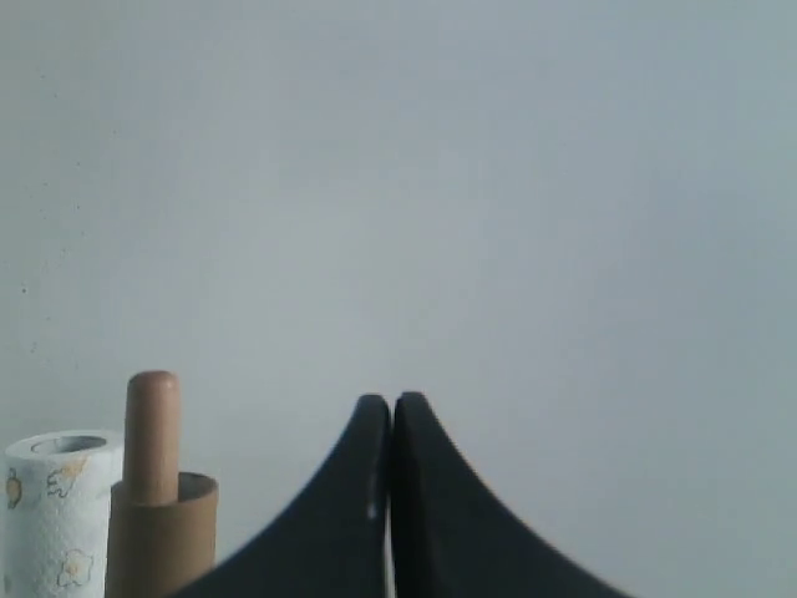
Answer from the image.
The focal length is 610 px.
- What side-to-side motion aligns the claw with the embossed roll at <62, 474>? Use a full sentence.
- Relative to the jaws, the side-to-side position of the embossed roll at <62, 474> is 21.9 centimeters left.
- If the gripper moves 12 centimeters in the direction it points, is it still short of the embossed roll at <62, 474>, or not?
- Yep.
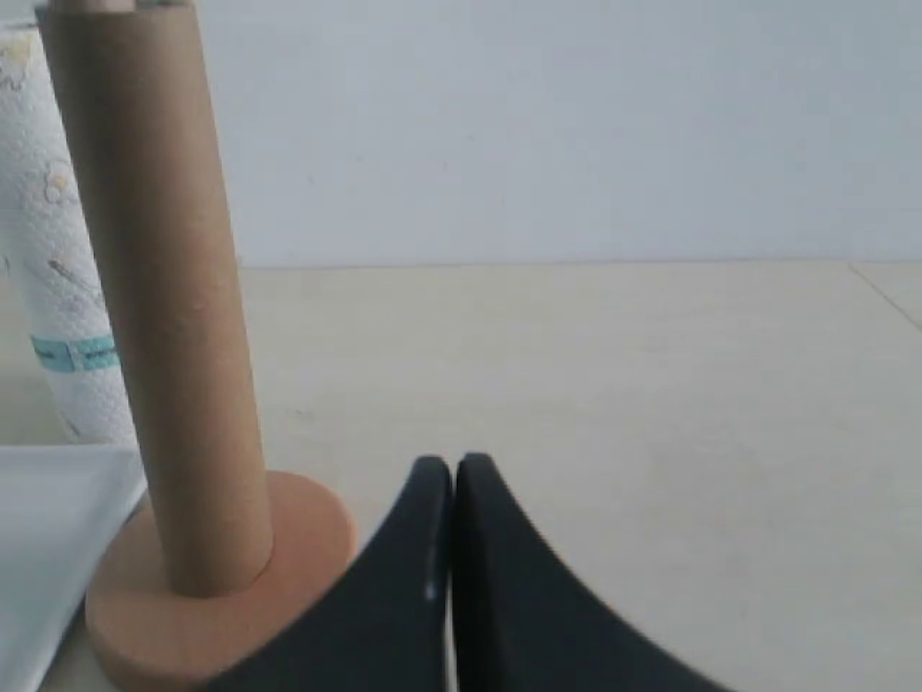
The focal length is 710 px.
- What side-to-side motion aligns the claw with the cardboard tube at <130, 78>? Use a full sentence.
- Relative to the jaws, the side-to-side position of the cardboard tube at <130, 78> is 10.2 centimeters left.
- If the gripper moves 8 centimeters in the direction it points, is it still short of the cardboard tube at <130, 78>, or not?
- Yep.
